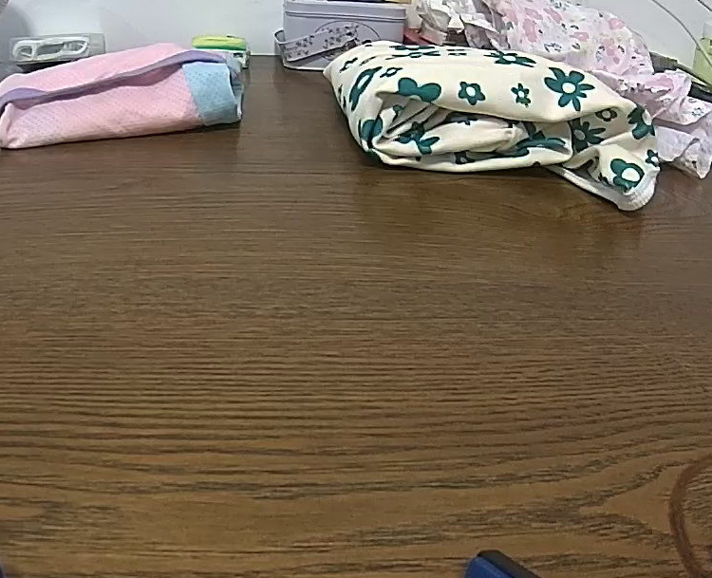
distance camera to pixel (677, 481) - 20 cm
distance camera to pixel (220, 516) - 17 cm
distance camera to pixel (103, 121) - 40 cm
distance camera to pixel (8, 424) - 19 cm
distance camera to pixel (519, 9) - 51 cm
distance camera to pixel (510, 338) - 26 cm
